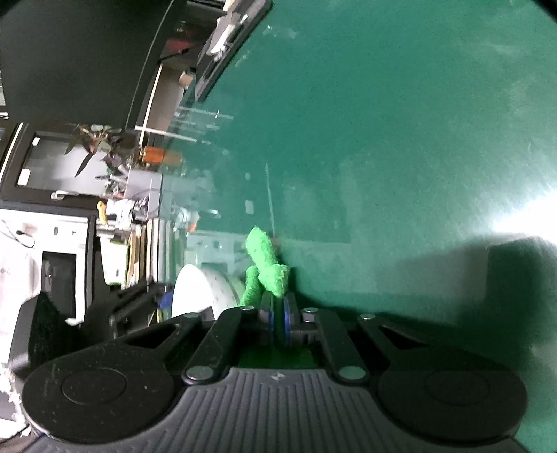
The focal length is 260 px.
Which one's further back, the surface at (242, 173) or the surface at (132, 162)?
surface at (132, 162)

i need the depth for the surface at (449, 262)
Report lengths in millimetres.
89

Need the farther of the surface at (273, 52) and the surface at (452, 282) from the camera.
surface at (273, 52)

how about the surface at (193, 326), is it farther than 47 mm from the camera
yes

